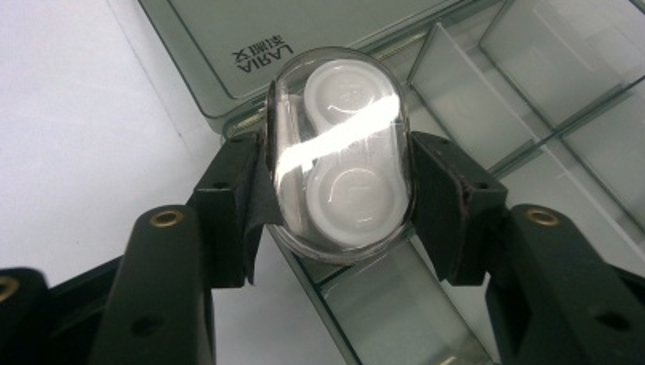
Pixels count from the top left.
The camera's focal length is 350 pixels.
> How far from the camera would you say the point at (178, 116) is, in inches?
Estimated at 6.6 in.
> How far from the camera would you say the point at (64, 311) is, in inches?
Estimated at 2.6 in.
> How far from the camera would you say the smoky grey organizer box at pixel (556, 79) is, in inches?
Estimated at 6.3 in.
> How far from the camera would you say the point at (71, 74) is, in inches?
Estimated at 6.7 in.
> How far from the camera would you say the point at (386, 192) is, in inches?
Estimated at 3.7 in.
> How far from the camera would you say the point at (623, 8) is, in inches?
Estimated at 7.0 in.
